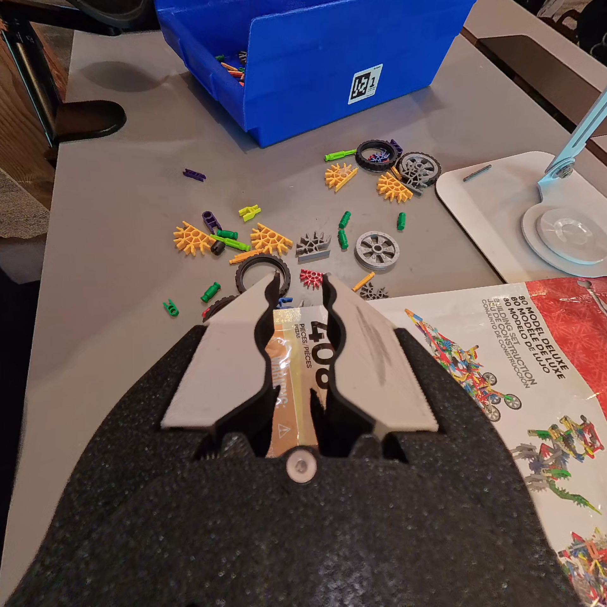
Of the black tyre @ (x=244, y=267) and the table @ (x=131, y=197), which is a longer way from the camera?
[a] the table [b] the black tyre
[a]
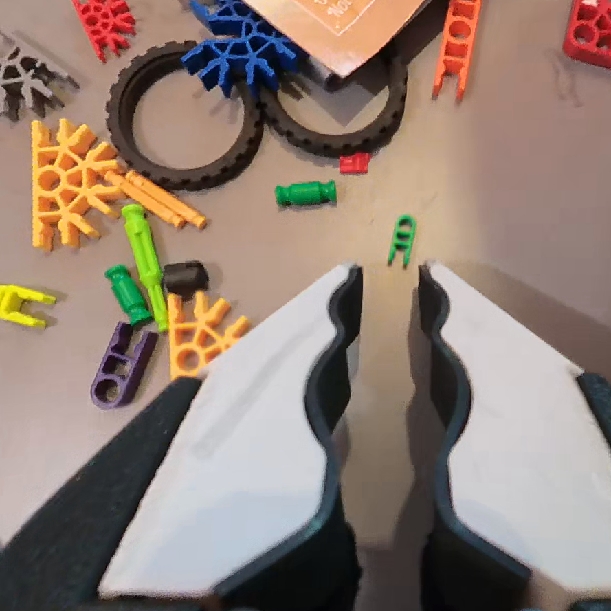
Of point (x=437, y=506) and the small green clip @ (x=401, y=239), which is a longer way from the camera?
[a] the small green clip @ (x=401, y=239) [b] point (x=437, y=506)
[a]
